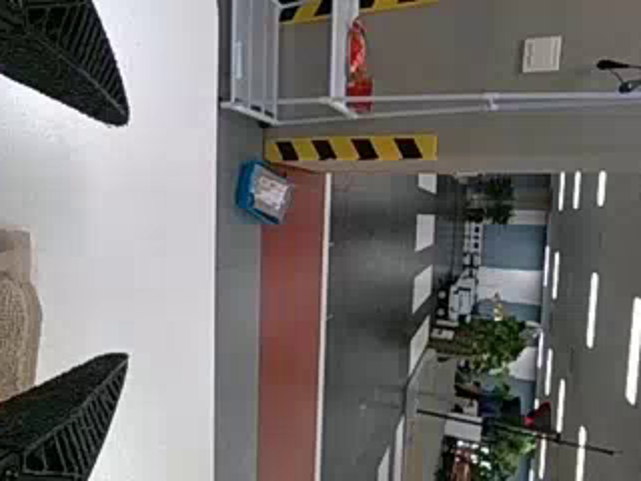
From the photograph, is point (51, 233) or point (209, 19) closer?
point (51, 233)

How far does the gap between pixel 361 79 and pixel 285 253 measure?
106.4 cm

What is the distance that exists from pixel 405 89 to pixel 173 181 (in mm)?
1656

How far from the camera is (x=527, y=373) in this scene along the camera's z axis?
11.67m

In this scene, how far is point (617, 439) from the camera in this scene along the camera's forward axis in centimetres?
563.2

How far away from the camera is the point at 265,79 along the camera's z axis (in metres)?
1.89

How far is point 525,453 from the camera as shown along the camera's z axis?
10.16 meters

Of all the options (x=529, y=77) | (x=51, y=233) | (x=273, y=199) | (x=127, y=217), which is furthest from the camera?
(x=273, y=199)

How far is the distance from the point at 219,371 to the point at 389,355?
3.55 metres

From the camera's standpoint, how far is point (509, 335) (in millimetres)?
8805

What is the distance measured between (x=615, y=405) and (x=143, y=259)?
7118 millimetres

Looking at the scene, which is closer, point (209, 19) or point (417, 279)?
point (209, 19)

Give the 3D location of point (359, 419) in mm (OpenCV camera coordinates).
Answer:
(360, 1677, 4071)

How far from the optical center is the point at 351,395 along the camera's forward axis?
3.81 metres

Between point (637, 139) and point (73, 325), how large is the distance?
1.81m

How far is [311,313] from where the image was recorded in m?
2.81

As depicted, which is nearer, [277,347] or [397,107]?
[397,107]

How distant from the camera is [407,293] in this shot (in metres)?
5.94

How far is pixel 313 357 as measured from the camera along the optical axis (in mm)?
2907

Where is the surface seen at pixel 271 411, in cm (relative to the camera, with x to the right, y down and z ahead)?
(-27.0, 93.5, 235.8)

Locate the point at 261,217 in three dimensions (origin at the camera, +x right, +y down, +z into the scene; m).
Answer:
(-0.273, -0.106, 1.982)

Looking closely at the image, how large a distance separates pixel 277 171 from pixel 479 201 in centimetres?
1225.0

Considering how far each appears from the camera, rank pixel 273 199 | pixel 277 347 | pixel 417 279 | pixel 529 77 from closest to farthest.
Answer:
pixel 529 77
pixel 273 199
pixel 277 347
pixel 417 279
